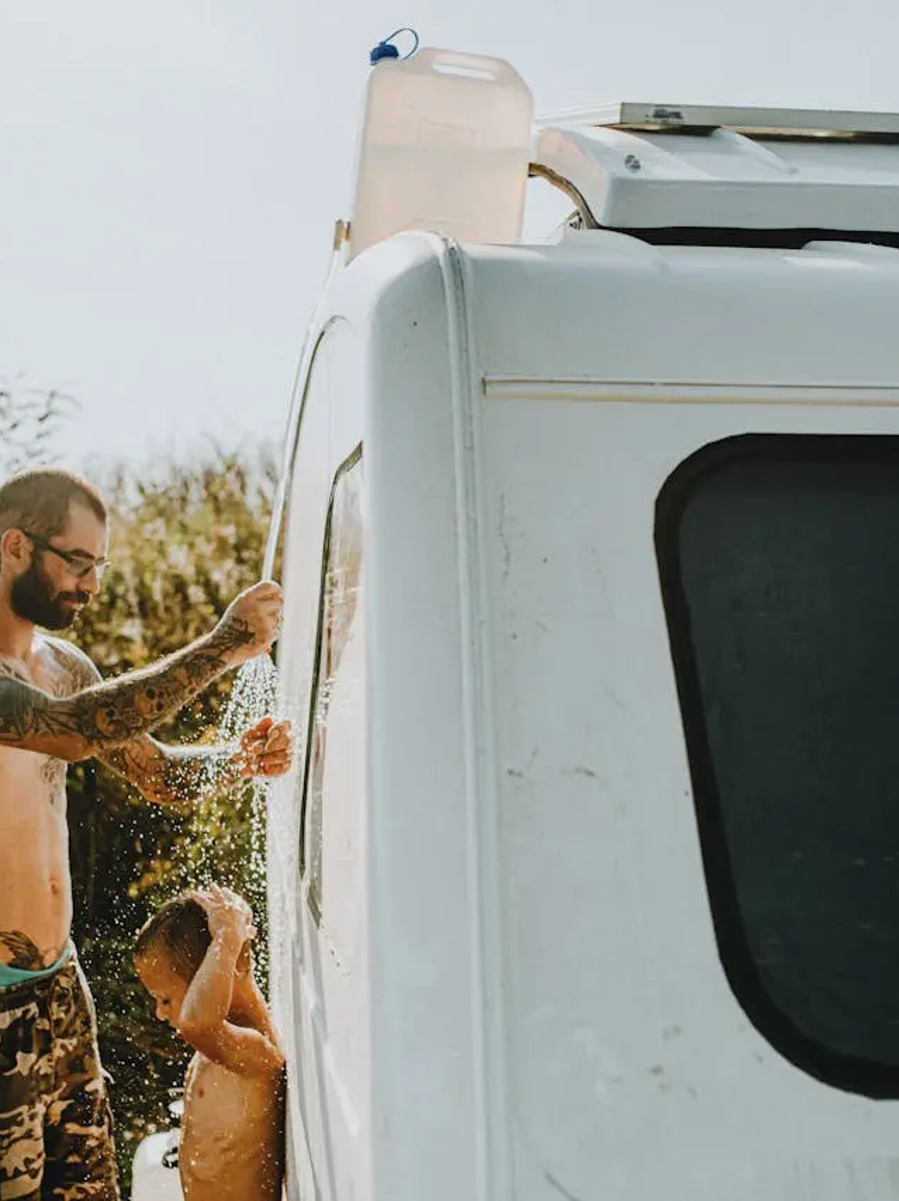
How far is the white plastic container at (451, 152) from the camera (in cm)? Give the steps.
Opposite edges: (442, 48), (444, 236)
Actual size ≈ 29.4 cm
Apparent size = sqrt((444 - 442)^2 + (236 - 48)^2) = 188 px
Focal length ≈ 1300 px
Distance = focal length * actual size / apparent size = 1300 * 29.4 / 188 = 203.3 cm
